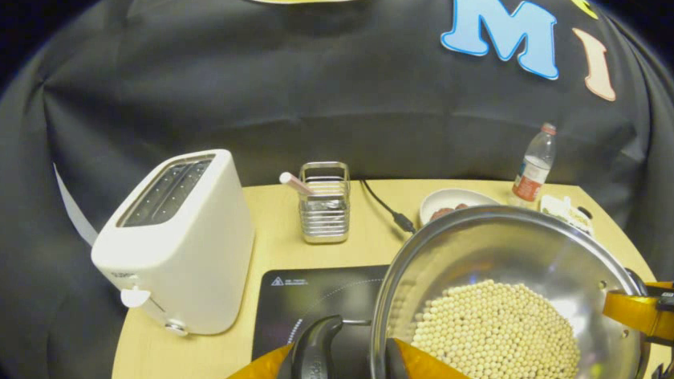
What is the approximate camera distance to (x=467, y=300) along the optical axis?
19.3 cm

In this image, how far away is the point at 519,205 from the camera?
470 mm

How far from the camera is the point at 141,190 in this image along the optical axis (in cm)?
25.7

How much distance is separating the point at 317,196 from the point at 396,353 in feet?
0.906

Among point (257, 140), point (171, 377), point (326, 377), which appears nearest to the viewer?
point (326, 377)

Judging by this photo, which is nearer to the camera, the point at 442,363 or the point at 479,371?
the point at 442,363

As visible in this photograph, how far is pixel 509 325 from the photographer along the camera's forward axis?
16.3 cm

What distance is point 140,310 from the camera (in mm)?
266

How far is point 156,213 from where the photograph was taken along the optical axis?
0.723ft

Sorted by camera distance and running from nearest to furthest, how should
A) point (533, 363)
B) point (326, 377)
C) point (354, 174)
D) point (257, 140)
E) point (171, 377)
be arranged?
point (326, 377) → point (533, 363) → point (171, 377) → point (257, 140) → point (354, 174)

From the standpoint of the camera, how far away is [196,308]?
8.23 inches

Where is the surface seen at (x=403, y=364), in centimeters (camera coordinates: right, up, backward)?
(3.2, -9.2, -9.0)

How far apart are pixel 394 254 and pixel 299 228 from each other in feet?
0.559

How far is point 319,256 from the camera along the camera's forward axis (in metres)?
0.383

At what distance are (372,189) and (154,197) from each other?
16.32 inches

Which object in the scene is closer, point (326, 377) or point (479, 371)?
point (326, 377)

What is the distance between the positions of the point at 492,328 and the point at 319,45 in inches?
20.29

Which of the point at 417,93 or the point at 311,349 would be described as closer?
the point at 311,349

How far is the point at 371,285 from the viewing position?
10.67 inches

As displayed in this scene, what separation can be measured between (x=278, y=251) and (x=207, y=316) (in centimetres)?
17.9

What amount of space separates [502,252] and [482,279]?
3.7 cm

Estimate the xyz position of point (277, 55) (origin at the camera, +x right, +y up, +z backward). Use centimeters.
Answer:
(-10.4, 27.8, -39.4)

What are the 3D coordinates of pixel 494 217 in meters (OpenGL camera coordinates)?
(0.147, -0.023, -0.205)
